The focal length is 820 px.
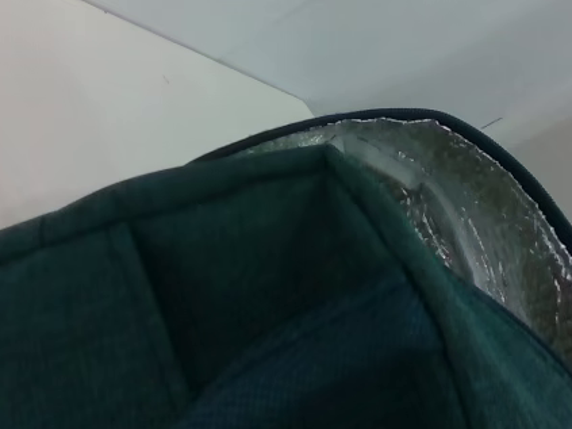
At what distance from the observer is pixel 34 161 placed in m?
0.417

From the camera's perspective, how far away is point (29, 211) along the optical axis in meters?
0.397

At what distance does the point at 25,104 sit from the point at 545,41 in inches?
28.30

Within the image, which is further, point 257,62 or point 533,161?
point 533,161

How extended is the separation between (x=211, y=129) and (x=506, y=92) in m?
0.614

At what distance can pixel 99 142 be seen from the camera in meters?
0.478

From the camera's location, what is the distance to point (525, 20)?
88.2cm

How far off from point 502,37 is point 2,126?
643 millimetres

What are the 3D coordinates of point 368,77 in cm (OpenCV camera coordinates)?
(8.7, -14.5, 86.3)

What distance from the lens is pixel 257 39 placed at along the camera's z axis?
0.682 m

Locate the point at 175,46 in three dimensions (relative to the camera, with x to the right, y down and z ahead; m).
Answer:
(-0.085, -0.129, 0.631)

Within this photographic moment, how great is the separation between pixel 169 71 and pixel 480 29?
392 millimetres

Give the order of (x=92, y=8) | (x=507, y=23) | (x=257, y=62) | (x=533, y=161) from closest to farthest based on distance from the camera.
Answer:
(x=92, y=8) < (x=257, y=62) < (x=507, y=23) < (x=533, y=161)

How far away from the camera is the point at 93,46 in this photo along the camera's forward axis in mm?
522

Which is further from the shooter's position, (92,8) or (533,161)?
(533,161)

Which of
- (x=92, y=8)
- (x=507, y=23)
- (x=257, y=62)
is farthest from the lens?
(x=507, y=23)

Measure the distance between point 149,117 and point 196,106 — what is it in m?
0.079

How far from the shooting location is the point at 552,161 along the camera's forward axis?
56.74 inches

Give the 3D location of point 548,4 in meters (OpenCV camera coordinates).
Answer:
(0.275, -0.221, 0.858)

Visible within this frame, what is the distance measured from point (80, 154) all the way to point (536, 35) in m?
0.652

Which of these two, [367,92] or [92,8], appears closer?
[92,8]

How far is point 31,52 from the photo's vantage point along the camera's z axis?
45.7cm

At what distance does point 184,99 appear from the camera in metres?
0.607
